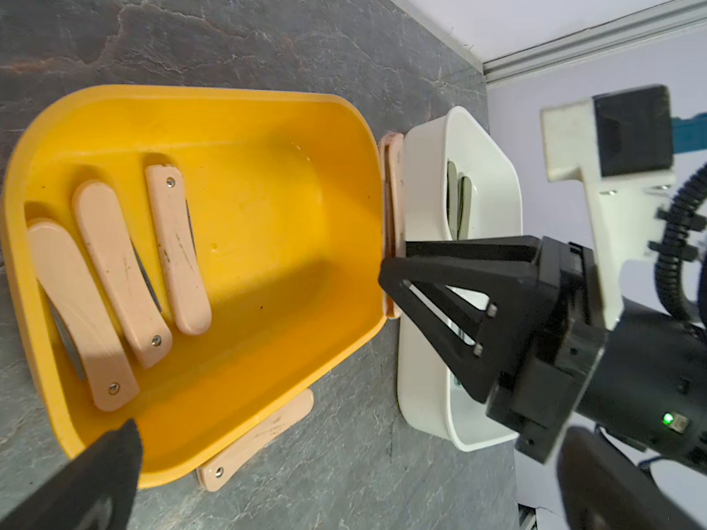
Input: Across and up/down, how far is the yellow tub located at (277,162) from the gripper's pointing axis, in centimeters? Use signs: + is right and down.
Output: -4.5, 3.3
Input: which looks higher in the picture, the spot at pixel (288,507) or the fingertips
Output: the fingertips
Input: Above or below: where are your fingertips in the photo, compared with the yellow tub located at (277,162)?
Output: below
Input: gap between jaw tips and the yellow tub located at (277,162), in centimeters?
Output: 26.4
